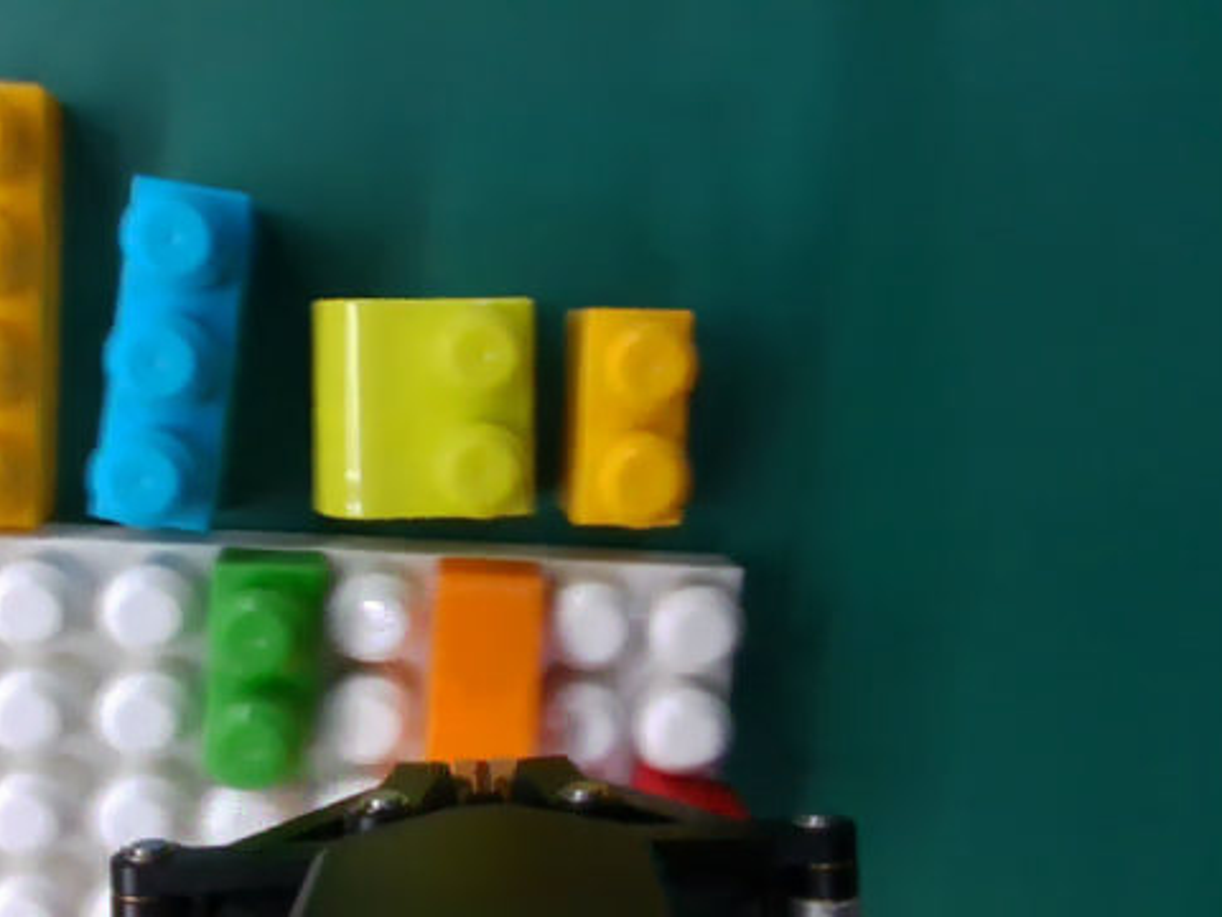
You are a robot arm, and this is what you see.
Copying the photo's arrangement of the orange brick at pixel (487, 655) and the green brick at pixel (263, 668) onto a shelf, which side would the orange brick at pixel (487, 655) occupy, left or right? right
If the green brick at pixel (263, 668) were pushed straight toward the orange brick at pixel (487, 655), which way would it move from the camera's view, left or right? right
